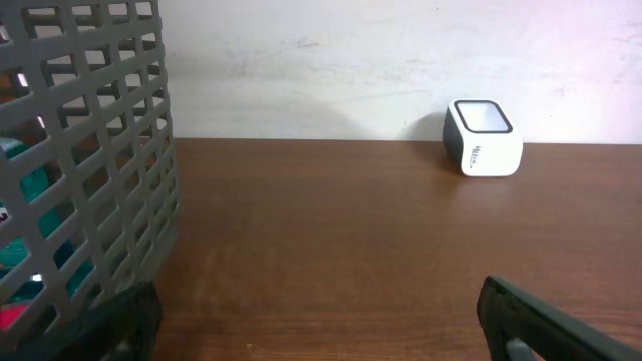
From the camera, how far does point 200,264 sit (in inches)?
13.64

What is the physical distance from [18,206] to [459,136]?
1.647 feet

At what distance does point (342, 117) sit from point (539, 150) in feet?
1.199

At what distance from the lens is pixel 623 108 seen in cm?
58.4

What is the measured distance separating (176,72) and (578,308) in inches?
25.98

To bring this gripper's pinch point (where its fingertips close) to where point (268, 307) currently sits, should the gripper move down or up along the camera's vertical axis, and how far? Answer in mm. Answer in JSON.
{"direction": "down", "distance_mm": 83}

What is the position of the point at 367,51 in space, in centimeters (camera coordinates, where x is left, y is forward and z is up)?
(-7.8, 55.7, 22.2)

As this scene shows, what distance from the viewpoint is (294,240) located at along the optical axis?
380 mm

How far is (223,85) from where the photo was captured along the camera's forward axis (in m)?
0.597

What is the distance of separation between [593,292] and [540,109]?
39.2cm

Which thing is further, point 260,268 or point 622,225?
point 622,225

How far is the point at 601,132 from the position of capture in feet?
1.998

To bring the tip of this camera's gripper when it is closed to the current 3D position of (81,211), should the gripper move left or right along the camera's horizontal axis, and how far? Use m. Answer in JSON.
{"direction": "left", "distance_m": 0.143}

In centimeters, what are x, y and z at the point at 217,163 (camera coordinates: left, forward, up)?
(17.6, 54.8, 2.9)

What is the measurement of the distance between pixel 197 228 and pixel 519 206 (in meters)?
0.423

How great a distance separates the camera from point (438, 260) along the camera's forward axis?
0.351 meters

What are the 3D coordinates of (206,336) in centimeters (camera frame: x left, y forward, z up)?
(9.8, 27.4, -13.1)

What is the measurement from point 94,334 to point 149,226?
0.248 metres

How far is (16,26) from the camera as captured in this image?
0.466ft

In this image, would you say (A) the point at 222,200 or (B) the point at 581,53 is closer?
(A) the point at 222,200

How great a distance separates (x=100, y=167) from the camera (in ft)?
0.695

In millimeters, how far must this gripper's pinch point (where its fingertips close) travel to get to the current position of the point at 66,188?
168

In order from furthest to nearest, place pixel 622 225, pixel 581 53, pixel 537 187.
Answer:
pixel 581 53 > pixel 537 187 > pixel 622 225

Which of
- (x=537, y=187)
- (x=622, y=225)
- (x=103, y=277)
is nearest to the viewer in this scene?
(x=103, y=277)

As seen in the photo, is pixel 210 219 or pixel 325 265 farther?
pixel 210 219

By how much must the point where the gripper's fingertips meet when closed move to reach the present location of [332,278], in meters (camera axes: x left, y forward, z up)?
(-0.012, 0.235, -0.064)

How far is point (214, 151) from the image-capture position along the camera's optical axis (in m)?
0.588
